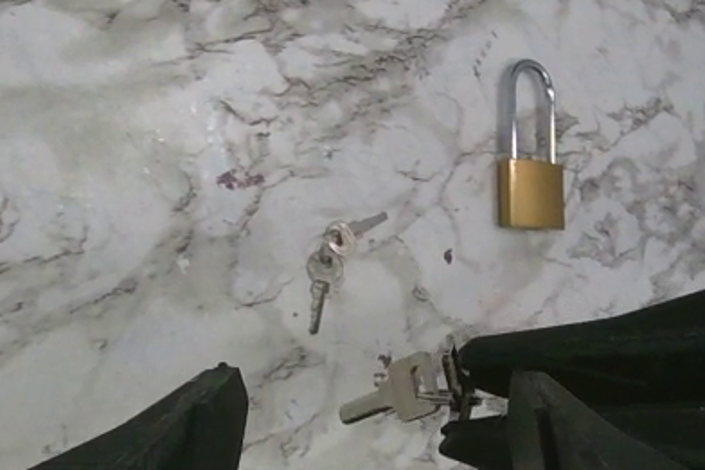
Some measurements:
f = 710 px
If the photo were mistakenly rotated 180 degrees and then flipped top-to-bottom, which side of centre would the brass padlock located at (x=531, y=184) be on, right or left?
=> left
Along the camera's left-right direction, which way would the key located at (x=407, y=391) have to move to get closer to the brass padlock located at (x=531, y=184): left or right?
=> right
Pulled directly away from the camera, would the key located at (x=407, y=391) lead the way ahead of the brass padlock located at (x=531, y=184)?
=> no
